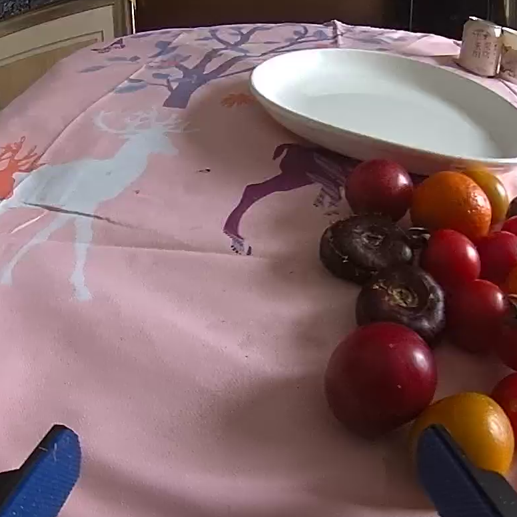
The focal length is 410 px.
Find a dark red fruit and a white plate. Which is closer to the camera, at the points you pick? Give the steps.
Dark red fruit: pixel (380, 377), depth ≈ 12.7 cm
White plate: pixel (421, 115), depth ≈ 32.4 cm
Compare the depths: 12.7 < 32.4
Closer to the camera: dark red fruit
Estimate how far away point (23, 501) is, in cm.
7.5
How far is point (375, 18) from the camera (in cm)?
100.8
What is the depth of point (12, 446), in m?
0.137
